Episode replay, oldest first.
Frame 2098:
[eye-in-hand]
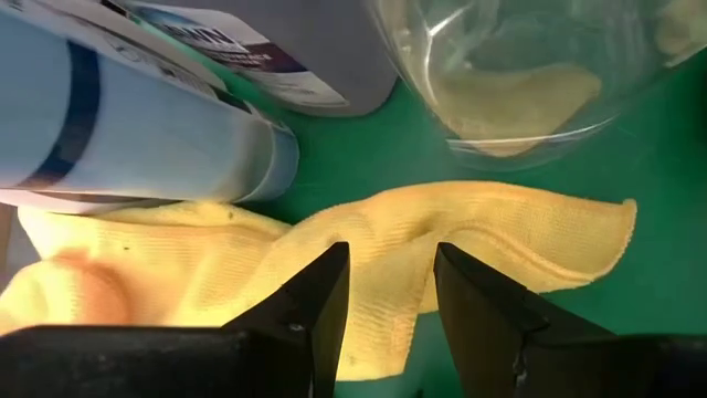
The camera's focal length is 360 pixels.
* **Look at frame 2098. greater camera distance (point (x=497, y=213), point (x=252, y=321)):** point (x=497, y=213)
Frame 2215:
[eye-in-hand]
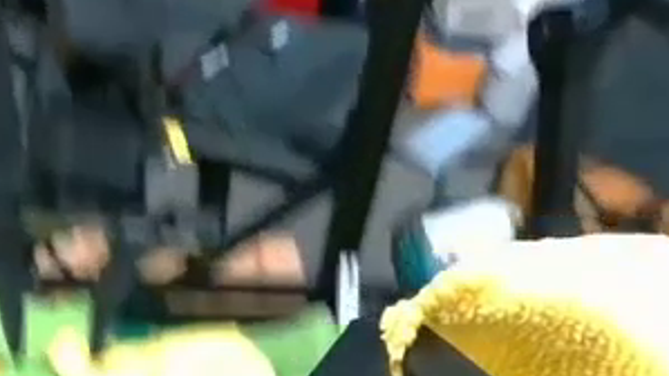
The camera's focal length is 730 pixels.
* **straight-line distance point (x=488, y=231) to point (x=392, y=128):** 0.690 metres
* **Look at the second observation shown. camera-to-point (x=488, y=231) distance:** 1.336 metres
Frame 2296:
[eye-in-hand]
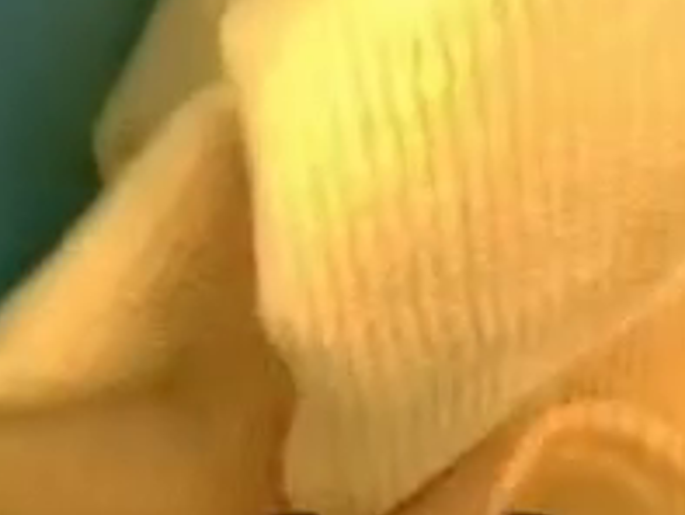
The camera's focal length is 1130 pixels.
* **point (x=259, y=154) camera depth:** 0.094 metres
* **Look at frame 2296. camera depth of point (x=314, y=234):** 0.094 metres
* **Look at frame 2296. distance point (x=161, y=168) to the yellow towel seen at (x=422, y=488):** 0.041 metres
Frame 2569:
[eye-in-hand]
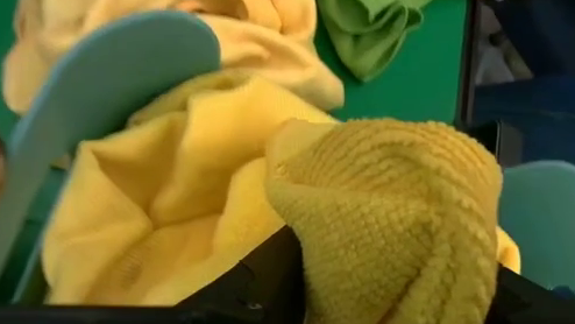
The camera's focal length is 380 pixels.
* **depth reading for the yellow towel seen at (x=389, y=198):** 0.070 metres
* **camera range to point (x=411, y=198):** 0.069 metres
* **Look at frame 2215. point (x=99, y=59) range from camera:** 0.396 metres
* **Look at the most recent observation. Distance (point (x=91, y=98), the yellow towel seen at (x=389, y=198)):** 0.126 metres
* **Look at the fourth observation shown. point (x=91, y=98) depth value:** 0.148 metres
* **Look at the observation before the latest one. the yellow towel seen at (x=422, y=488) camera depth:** 0.112 metres
